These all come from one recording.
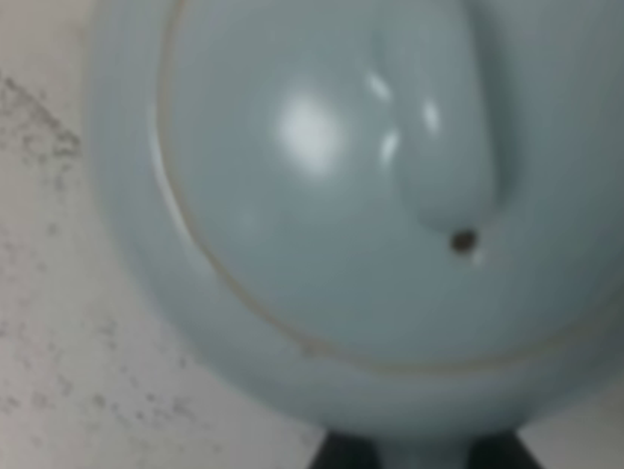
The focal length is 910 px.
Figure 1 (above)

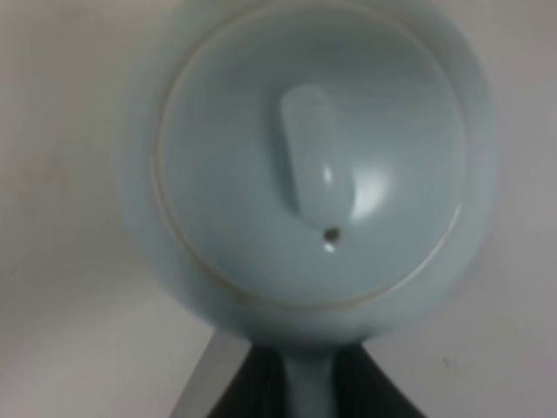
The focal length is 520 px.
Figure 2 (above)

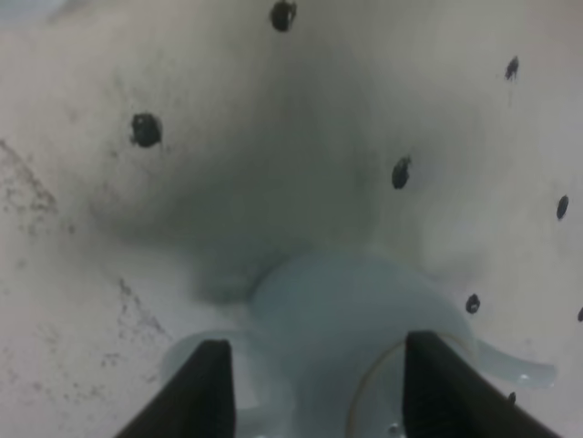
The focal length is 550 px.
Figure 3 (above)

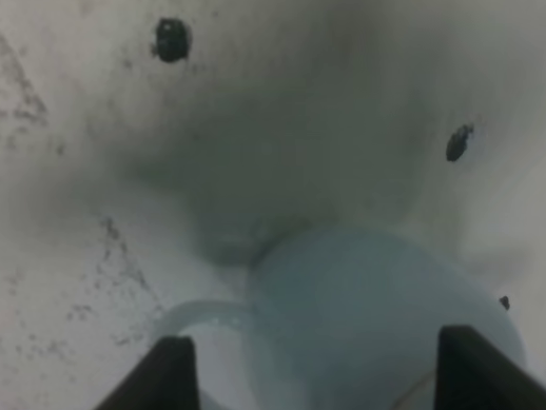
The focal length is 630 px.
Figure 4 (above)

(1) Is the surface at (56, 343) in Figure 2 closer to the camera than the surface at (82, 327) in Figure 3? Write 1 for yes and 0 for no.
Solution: 0
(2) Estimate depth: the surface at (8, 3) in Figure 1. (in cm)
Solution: 22.9cm.
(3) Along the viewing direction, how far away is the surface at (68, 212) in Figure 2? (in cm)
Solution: 19.6cm.
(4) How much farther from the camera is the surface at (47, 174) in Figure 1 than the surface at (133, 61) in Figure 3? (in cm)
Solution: 5.9cm.
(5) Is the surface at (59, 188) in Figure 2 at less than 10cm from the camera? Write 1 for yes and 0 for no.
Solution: 0
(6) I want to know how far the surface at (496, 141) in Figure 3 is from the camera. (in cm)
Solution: 25.3cm.
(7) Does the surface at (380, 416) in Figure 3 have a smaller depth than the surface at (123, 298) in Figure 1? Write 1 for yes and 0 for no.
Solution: 1
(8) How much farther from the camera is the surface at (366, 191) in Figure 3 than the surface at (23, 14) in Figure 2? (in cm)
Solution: 7.6cm.
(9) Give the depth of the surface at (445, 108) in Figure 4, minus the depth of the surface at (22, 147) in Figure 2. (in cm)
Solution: 3.9cm.
